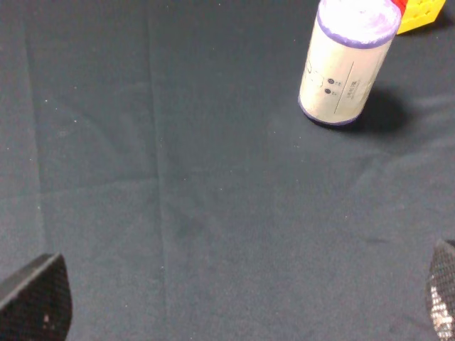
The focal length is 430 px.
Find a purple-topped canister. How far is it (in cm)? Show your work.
Position in the image: (354, 31)
Endpoints: (309, 50), (381, 67)
Span in pixels = sqrt((381 - 309)^2 + (67 - 50)^2) = 74 px
Real span ≈ 6.2 cm
Depth = focal length * real span / span in pixels = 430 * 6.2 / 74 = 36.0 cm
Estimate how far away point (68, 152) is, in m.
0.412
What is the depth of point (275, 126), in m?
0.430
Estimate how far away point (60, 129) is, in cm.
42.6
